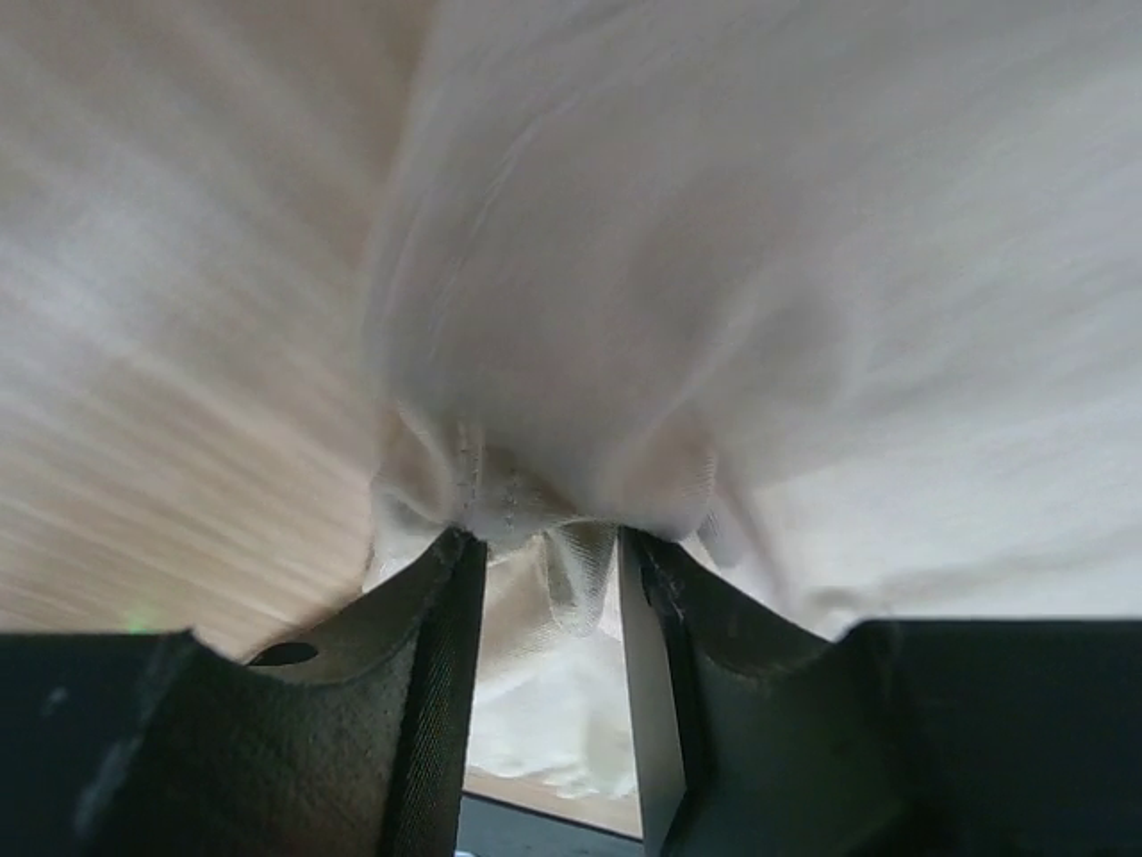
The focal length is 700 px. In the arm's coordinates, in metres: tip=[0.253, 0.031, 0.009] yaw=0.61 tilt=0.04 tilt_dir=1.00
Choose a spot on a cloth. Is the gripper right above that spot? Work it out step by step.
Cloth: pixel (762, 281)
Where the gripper would land: (556, 518)
Gap right in the image ≈ 0.032 m
Gap up in the image ≈ 0.059 m
Image right, in the arm's axes = (cos(yaw), sin(yaw)) = (cos(0.61), sin(0.61)) = (0.820, 0.573)
Image up, in the arm's axes = (-sin(yaw), cos(yaw)) = (-0.573, 0.820)
Move = gap right × image right + gap up × image up = 0.032 × (0.820, 0.573) + 0.059 × (-0.573, 0.820) = (-0.008, 0.067) m
New position = tip + move = (0.253, 0.031) + (-0.008, 0.067) = (0.245, 0.098) m
Distance to move = √((-0.008)² + 0.067²) = 0.067 m
Lined up (within 0.02 m)? 0.067 ≥ 0.02, so no
